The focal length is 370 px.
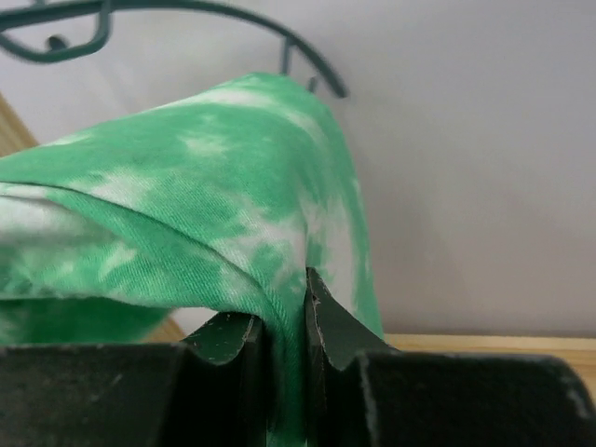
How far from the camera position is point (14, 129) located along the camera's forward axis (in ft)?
0.917

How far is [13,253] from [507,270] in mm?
428

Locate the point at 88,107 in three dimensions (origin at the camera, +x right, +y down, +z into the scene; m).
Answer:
(-0.248, -0.141, 0.428)

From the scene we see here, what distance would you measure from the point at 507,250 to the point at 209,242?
37.8 centimetres

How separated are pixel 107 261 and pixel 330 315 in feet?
0.193

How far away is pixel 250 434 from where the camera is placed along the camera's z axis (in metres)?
0.068

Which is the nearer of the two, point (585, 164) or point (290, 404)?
point (290, 404)

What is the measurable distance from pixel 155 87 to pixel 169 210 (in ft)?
1.145

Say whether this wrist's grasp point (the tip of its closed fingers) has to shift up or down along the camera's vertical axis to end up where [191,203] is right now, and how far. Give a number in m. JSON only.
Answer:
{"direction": "up", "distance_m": 0.026}

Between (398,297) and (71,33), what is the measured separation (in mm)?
482

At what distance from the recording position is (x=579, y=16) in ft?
0.807

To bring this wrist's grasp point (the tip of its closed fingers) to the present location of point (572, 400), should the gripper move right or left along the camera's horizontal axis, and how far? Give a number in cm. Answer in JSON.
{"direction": "right", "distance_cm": 2.7}

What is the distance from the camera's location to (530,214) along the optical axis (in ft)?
1.136

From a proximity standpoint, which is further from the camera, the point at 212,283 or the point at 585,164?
the point at 585,164

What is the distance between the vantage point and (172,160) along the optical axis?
10.6cm

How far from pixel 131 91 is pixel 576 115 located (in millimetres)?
421

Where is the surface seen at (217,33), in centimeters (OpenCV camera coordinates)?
(-7.3, -17.5, 32.9)

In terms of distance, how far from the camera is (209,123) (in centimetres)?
13.4

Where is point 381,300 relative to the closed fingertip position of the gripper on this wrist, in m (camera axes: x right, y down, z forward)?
(0.114, 0.078, 0.334)

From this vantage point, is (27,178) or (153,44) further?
(153,44)

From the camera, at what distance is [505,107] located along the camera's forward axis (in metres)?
0.295

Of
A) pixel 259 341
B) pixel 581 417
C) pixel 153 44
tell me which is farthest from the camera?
pixel 153 44

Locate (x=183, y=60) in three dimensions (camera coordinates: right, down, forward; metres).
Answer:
(-0.112, -0.162, 0.355)

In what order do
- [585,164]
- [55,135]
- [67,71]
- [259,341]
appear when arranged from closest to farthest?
[259,341] < [585,164] < [67,71] < [55,135]

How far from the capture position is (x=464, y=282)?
424mm

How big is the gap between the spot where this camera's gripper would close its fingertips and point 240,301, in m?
0.062

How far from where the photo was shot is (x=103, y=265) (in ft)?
0.306
